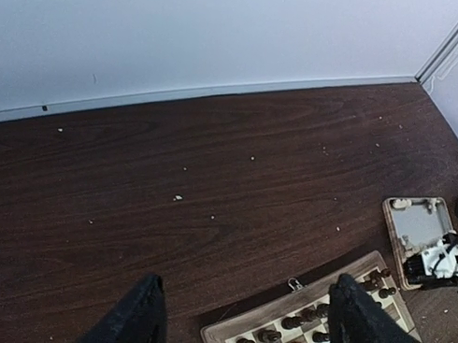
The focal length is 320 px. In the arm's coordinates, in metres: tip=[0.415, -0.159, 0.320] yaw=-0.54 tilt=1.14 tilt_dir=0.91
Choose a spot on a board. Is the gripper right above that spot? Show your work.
Board: at (246, 326)
Spot straight below the gripper: (179, 330)
Offset right in the image ≈ 0.078 m
Offset up in the image ≈ 0.008 m
Image right, in the arm's axes = (cos(yaw), sin(yaw)) = (cos(-0.54), sin(-0.54)) = (0.858, -0.514)
Image up, in the arm's axes = (-sin(yaw), cos(yaw)) = (0.514, 0.858)
Move = offset right · image right + offset up · image up = 0.078 · (0.858, -0.514) + 0.008 · (0.514, 0.858) = (0.071, -0.033) m
New position = tip + move = (0.415, -0.159) + (0.071, -0.033) = (0.486, -0.192) m
Length of the move = √(0.071² + (-0.033)²) = 0.078 m
Lined up (within 0.02 m)? 0.078 ≥ 0.02, so no
